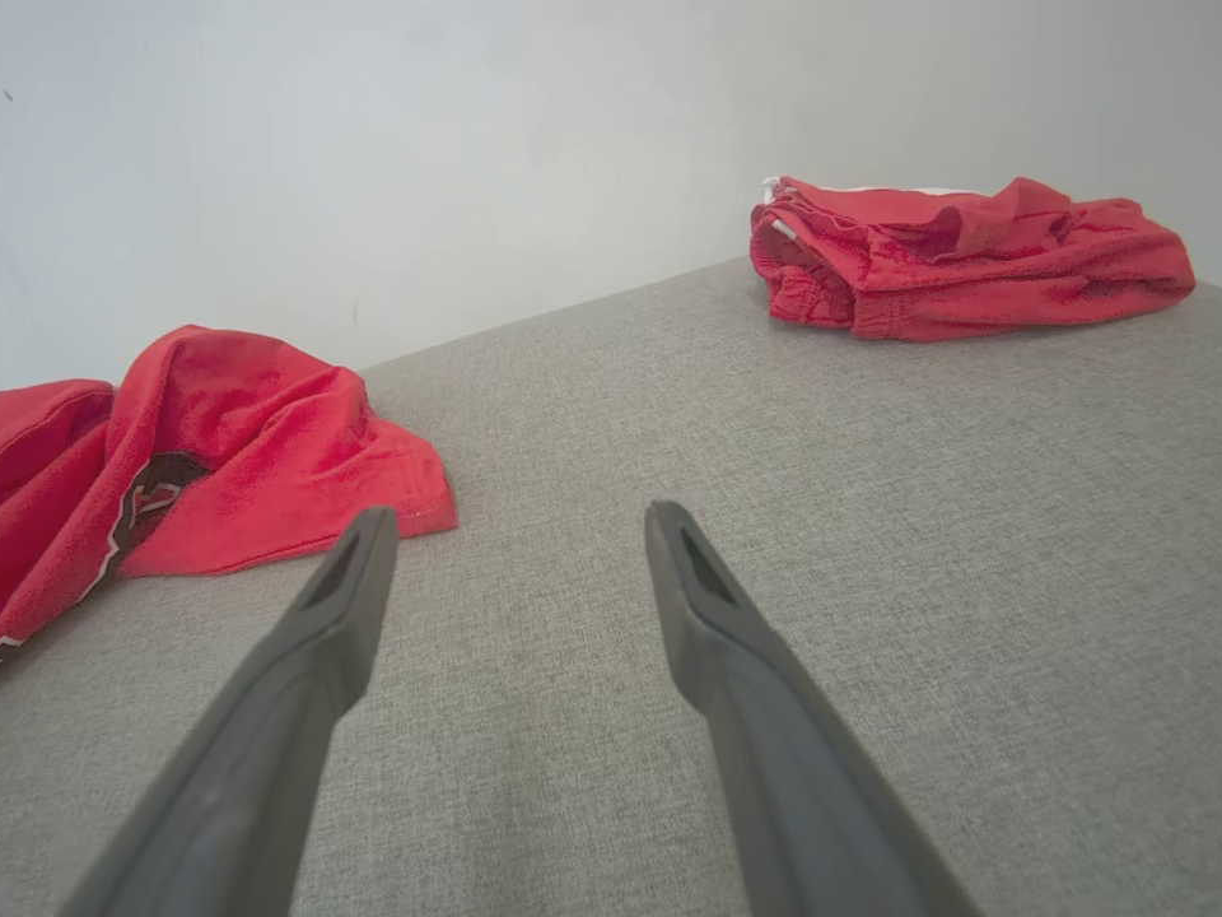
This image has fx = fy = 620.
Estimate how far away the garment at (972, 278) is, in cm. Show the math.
True size ≈ 5.6 cm
Edge pixels: (972, 194), (972, 335)
Apparent size = 335 - 194 = 141 px
Distance from the camera = focal length * true size / apparent size = 620 * 5.6 / 141 = 24.6 cm
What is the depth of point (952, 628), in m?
0.167
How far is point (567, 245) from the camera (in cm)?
58.2
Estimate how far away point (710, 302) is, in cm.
37.0
